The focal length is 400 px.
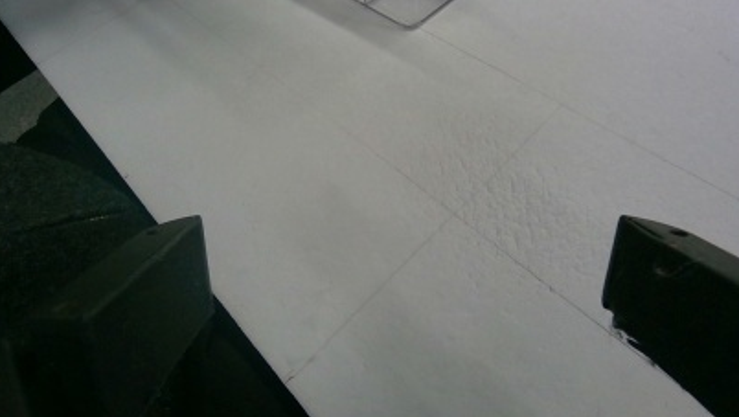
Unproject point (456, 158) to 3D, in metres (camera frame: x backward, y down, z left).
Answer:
(-0.213, -0.026, -0.047)

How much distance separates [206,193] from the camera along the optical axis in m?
0.221

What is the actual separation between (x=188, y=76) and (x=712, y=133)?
1.013 ft

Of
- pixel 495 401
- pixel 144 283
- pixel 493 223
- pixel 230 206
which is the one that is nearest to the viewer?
pixel 144 283

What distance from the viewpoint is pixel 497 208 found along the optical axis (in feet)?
0.645

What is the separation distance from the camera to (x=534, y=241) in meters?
0.186

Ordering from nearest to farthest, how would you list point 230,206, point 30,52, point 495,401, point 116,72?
1. point 495,401
2. point 230,206
3. point 116,72
4. point 30,52

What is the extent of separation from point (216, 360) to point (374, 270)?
81 mm

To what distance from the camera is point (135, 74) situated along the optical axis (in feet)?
0.906

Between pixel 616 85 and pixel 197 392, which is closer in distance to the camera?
pixel 197 392

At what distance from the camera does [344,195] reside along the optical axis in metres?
0.210

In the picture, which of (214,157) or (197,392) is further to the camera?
(214,157)

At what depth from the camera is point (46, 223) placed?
202 mm

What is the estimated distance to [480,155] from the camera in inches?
8.34

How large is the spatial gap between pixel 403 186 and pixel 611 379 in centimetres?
12.2

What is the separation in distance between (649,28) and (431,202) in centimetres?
18.0

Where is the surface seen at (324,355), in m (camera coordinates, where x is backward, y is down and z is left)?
(-0.174, 0.064, 0.019)

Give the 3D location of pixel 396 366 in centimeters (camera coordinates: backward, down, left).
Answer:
(-16.8, 6.7, -1.1)

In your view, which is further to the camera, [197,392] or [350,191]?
[350,191]

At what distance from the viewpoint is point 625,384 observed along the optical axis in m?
0.155

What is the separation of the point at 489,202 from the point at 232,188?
0.138 meters

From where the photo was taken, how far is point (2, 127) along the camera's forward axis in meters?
0.993

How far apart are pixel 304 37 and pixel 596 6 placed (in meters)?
0.193
